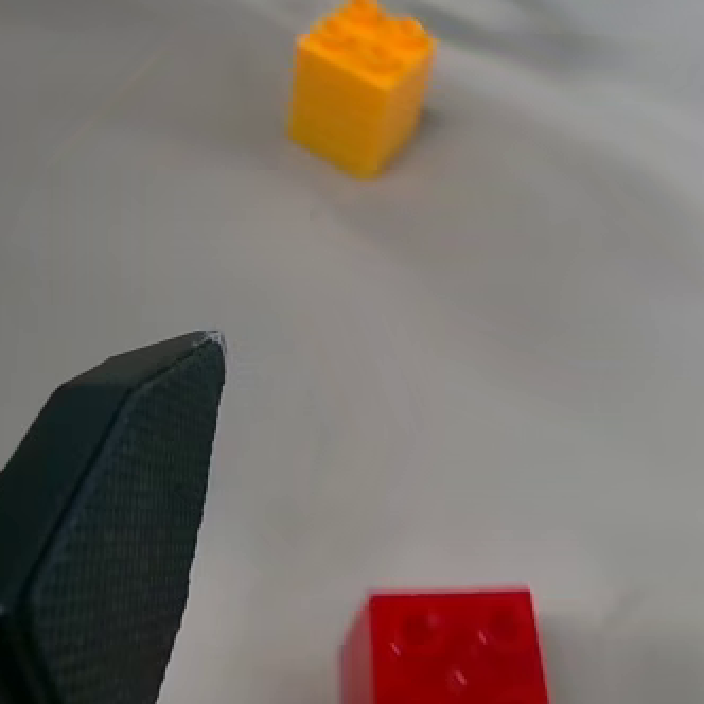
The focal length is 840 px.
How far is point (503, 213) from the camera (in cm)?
25.2
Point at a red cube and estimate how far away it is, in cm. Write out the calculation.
Position in the image: (446, 685)
Endpoints: (342, 687), (546, 683)
Size in pixels = sqrt((546 - 342)**2 + (687 - 683)**2) = 204 px
Physical size ~ 3.5 cm
Depth = focal length * physical size / size in pixels = 840 * 3.5 / 204 = 14.4 cm
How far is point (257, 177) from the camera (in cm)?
23.6
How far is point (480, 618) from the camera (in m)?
0.142
